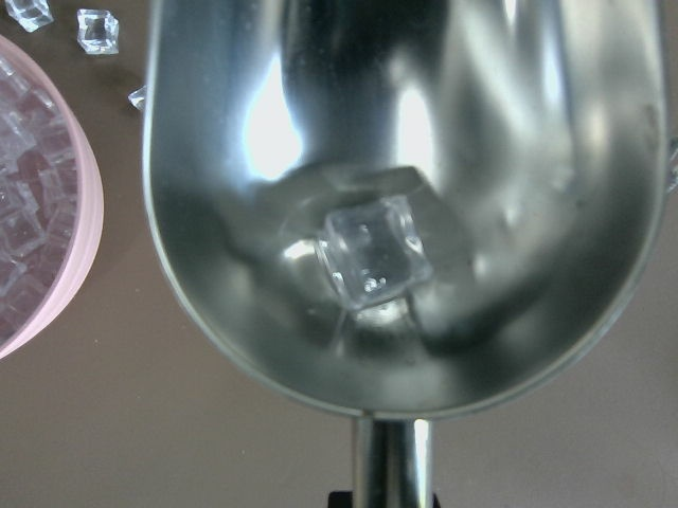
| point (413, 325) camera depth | 5 in |
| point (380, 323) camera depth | 5 in |
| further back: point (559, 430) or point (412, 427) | point (559, 430) |
